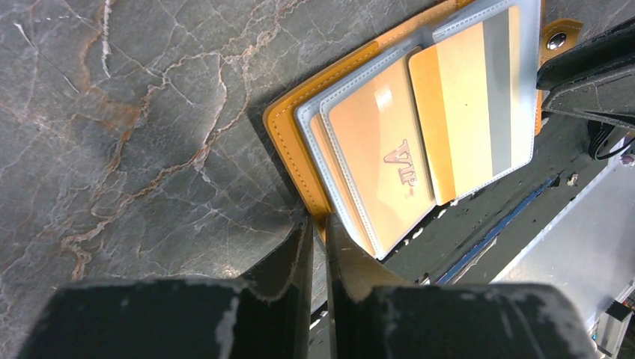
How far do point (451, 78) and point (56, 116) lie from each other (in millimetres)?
143

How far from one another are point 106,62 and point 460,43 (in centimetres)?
12.9

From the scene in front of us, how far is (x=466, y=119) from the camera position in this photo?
0.502ft

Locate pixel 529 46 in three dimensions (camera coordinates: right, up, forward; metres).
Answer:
(0.094, 0.061, 0.146)

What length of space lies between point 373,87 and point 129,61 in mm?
84

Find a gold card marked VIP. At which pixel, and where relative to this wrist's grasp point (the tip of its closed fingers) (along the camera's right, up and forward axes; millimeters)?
[382, 149], offset (28, 32, -7)

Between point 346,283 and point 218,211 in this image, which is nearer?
point 346,283

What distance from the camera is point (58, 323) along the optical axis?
0.031m

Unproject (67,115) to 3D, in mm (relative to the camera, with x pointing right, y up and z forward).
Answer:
(-74, 19, 93)

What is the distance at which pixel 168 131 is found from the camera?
10.8 cm

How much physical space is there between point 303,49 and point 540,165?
21.7cm

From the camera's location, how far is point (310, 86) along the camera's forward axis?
4.78 inches

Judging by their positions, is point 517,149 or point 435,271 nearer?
point 517,149

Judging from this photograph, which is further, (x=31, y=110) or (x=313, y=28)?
(x=313, y=28)

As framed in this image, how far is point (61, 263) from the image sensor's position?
0.351ft

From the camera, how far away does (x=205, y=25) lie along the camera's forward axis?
0.333 feet

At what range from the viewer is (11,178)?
92mm

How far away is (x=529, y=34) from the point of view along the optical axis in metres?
0.144
